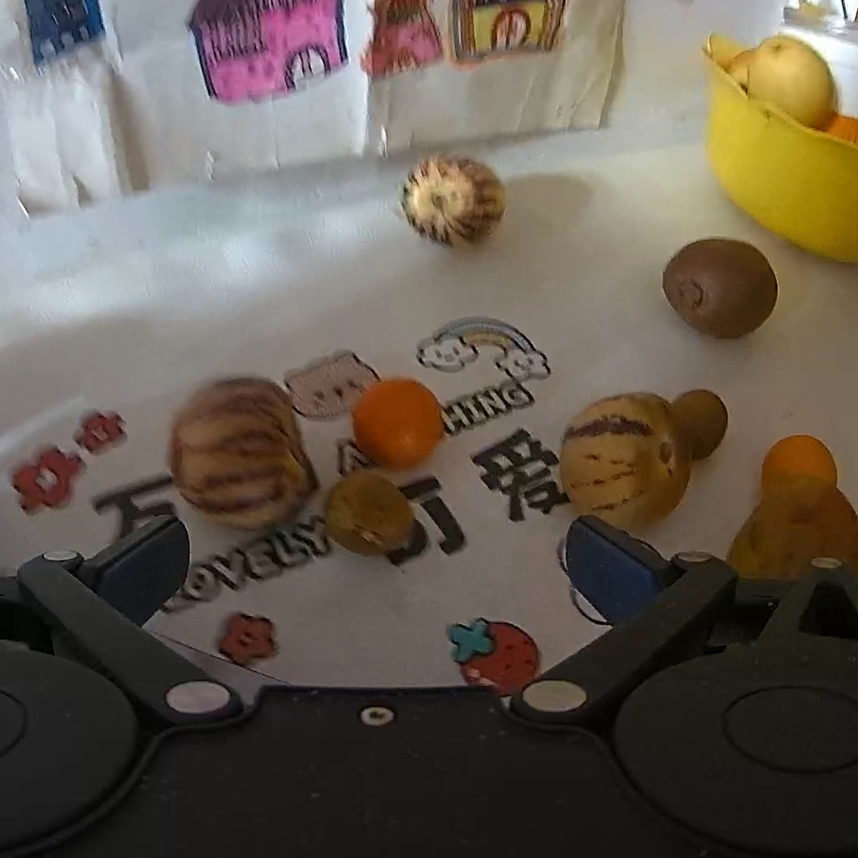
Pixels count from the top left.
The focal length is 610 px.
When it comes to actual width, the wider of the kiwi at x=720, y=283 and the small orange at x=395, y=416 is the kiwi.
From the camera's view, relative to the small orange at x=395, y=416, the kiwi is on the right.
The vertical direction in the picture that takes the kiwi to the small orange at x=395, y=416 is down.
